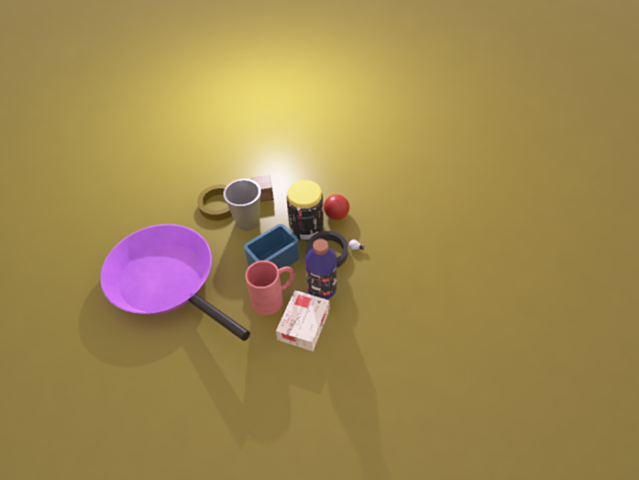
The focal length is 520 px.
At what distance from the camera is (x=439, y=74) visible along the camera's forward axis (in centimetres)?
165.9

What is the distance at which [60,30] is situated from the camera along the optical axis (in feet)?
6.132

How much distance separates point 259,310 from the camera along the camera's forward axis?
111.9 cm

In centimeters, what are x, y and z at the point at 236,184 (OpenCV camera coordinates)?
(-19.6, -13.1, 124.2)

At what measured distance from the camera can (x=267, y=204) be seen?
1329mm

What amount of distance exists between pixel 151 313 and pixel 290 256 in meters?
0.317

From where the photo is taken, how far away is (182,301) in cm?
110.3

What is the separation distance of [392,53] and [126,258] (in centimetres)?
109.4

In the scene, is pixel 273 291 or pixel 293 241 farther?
pixel 293 241

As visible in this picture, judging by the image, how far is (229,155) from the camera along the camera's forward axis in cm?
144.4

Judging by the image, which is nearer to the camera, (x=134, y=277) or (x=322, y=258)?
(x=322, y=258)

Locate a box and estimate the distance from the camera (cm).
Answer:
[302,320], 107.3 cm

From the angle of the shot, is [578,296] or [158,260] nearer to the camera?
[578,296]

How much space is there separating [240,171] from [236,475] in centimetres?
76.6

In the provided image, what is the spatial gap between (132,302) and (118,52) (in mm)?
1027

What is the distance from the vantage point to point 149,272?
1202 millimetres

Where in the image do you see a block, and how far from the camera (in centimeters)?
[265,187], 129.9 centimeters

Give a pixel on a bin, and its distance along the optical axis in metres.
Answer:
[272,245], 1.228 metres

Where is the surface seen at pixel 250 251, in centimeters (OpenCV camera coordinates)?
(-15.1, 2.6, 115.3)

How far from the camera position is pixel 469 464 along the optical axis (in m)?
0.931
